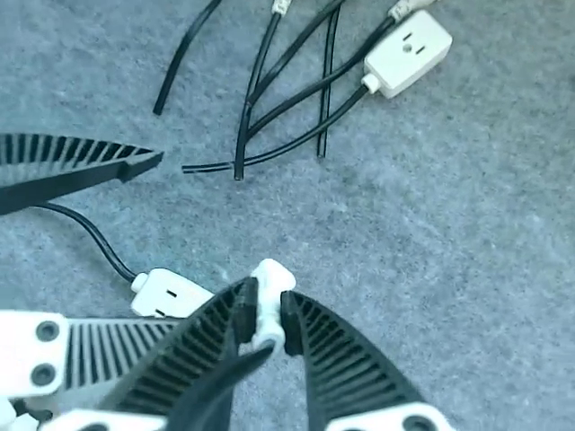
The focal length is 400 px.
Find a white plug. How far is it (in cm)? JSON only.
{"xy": [416, 47], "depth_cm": 22.8}
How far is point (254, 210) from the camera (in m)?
0.234
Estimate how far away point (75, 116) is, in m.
0.242
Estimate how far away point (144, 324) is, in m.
0.115
